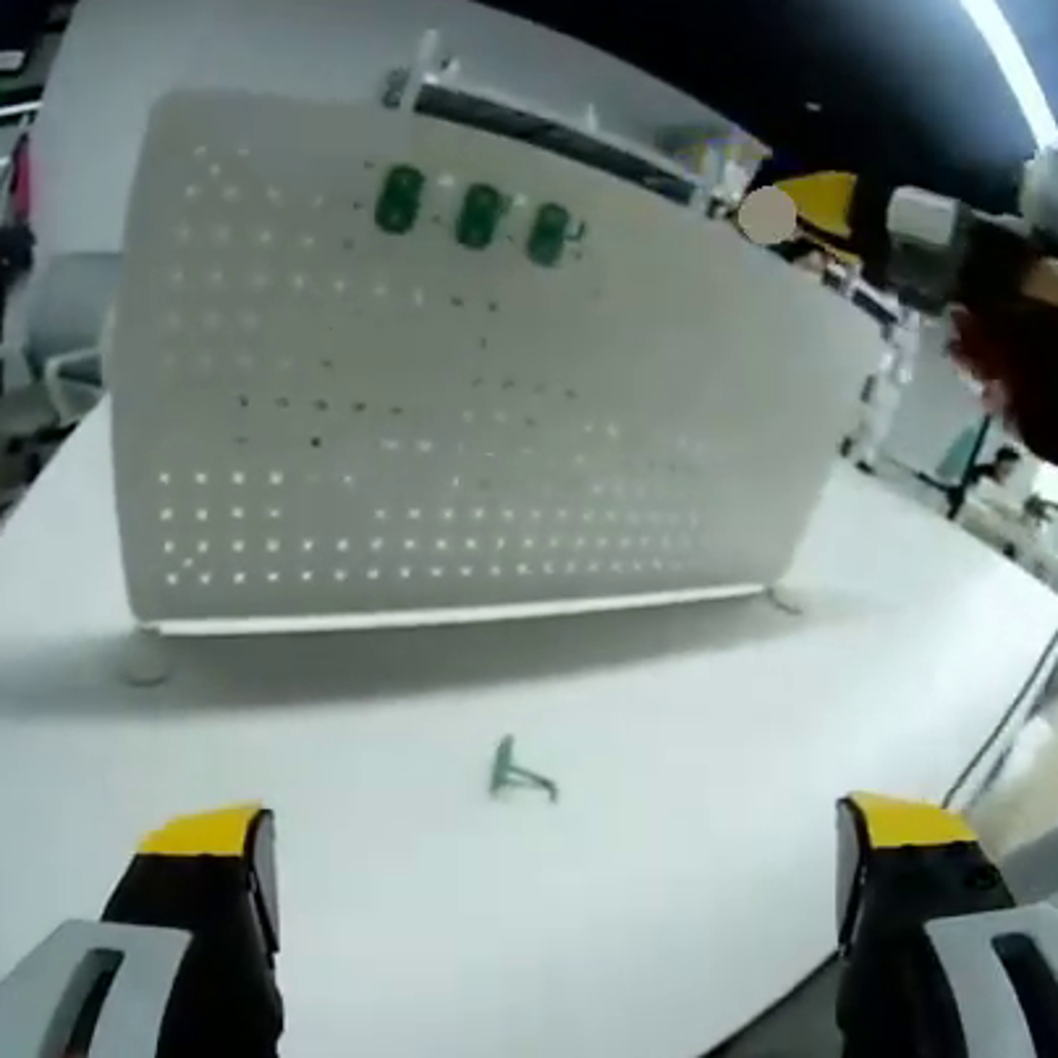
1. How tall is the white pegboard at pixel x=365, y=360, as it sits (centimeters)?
35.5
